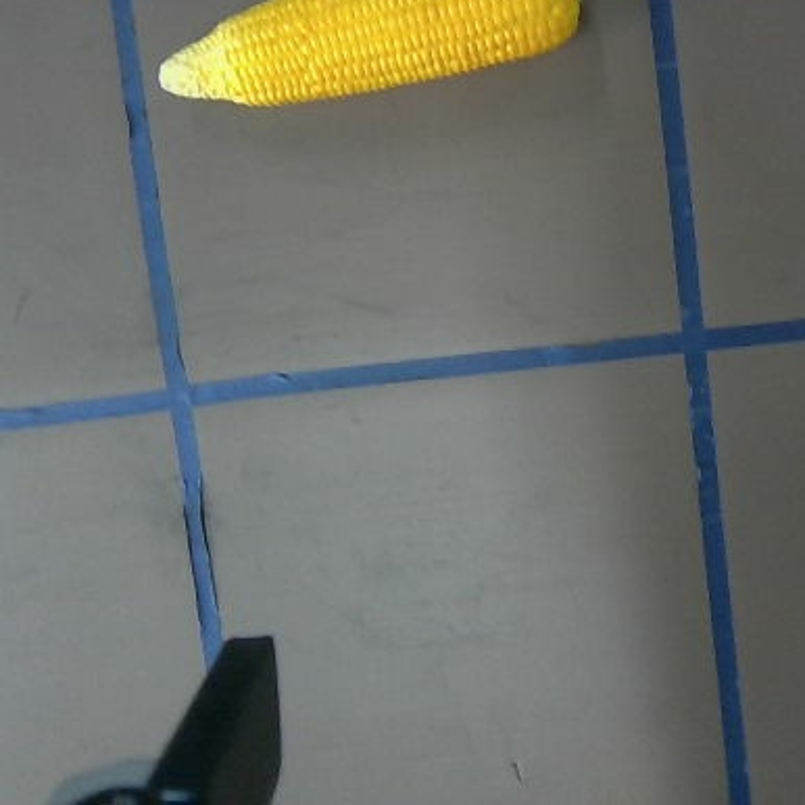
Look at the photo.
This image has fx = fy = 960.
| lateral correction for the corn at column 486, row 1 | Left. |
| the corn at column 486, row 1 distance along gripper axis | 9.3 in. |
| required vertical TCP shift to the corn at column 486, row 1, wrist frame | 6.1 in up. |
